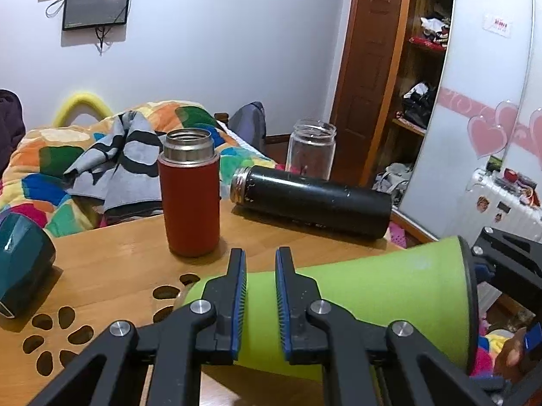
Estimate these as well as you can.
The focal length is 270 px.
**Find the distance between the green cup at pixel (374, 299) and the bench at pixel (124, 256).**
10.5 inches

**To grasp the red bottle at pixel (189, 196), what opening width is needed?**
2.3 inches

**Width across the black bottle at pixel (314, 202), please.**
2.3 inches

